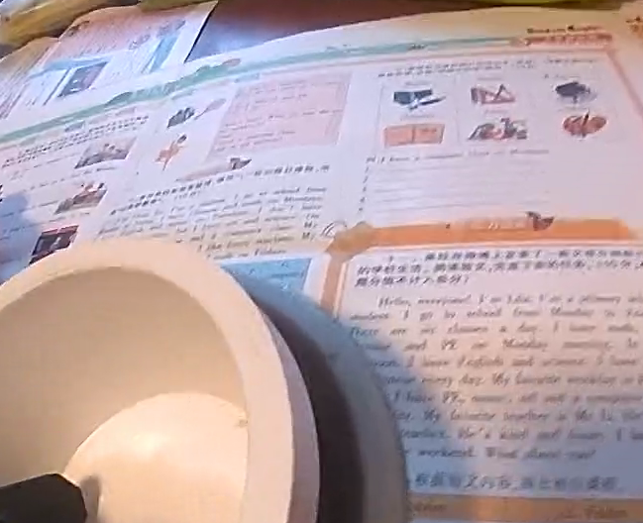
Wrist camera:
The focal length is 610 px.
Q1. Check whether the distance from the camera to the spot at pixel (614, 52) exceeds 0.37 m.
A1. no

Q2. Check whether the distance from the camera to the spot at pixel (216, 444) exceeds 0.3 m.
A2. no

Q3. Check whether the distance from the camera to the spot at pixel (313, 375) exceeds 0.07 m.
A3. yes

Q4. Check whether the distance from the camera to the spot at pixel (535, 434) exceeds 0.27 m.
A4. no

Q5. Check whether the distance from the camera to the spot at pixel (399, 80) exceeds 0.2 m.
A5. yes

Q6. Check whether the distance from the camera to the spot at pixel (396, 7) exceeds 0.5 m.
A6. no

